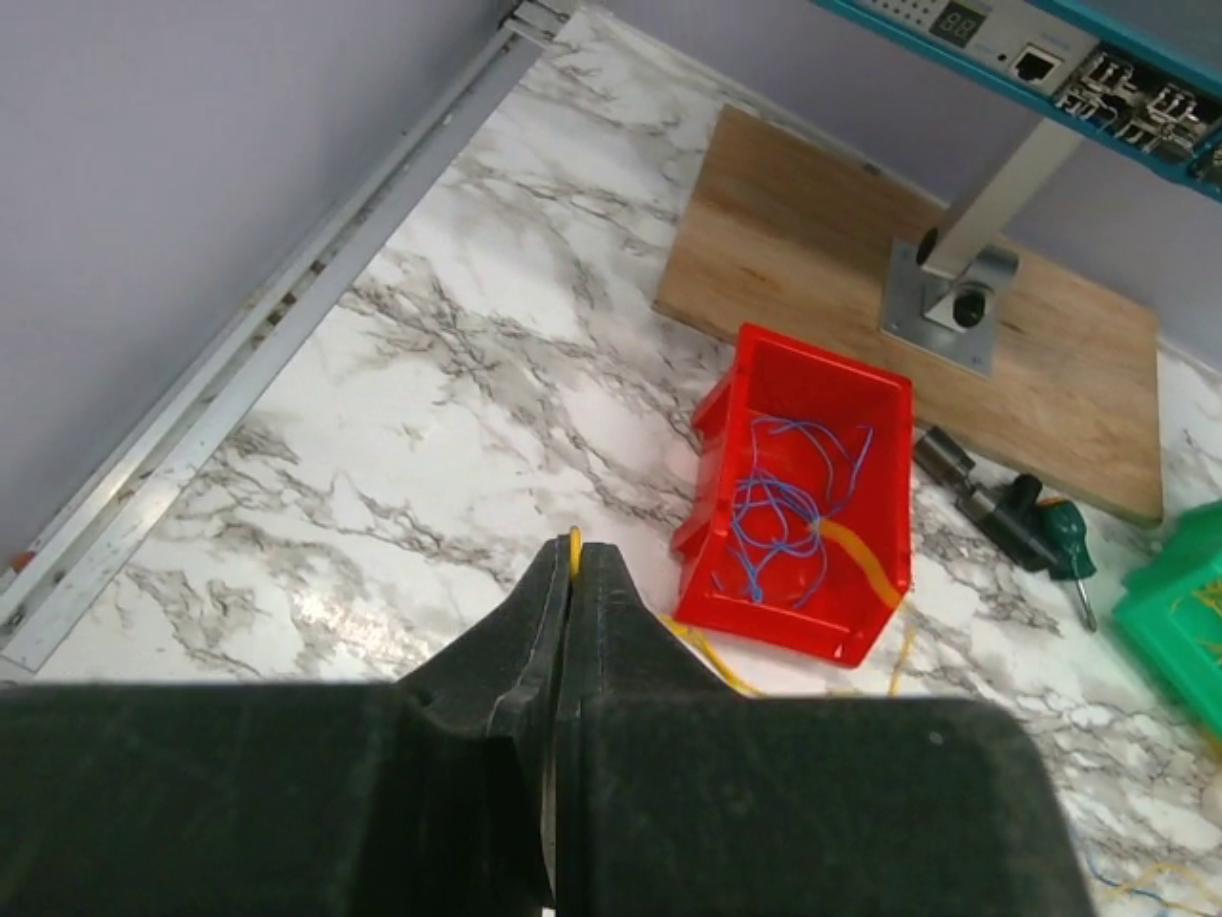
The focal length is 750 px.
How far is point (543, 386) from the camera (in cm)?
49.2
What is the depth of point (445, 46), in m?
0.58
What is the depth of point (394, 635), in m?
0.41
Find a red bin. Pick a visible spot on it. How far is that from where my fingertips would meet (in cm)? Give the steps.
Where the fingertips would meet: pixel (584, 562), depth ≈ 14.9 cm
Red bin: pixel (869, 402), depth ≈ 48.7 cm
Forward = object depth - fingertip depth = 48.7 - 14.9 = 33.8 cm
Right of the fingertips ≈ 17.2 cm
Down from the fingertips ≈ -6.1 cm
Distance = √(forward² + right² + down²) = √(33.8² + 17.2² + (-6.1)²) = 38.4 cm
